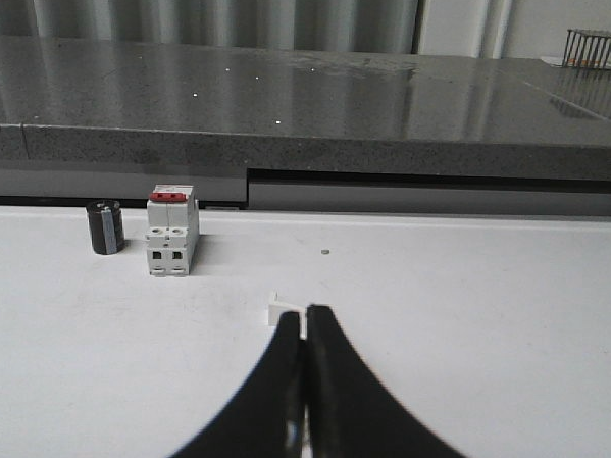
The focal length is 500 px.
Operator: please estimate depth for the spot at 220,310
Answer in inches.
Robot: 16.6 in.
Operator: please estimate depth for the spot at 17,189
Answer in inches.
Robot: 22.4 in.
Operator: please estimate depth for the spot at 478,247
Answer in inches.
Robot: 21.2 in.
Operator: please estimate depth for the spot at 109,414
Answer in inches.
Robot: 12.7 in.
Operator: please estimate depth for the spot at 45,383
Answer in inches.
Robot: 13.5 in.
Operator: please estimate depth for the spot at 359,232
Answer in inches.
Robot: 21.8 in.
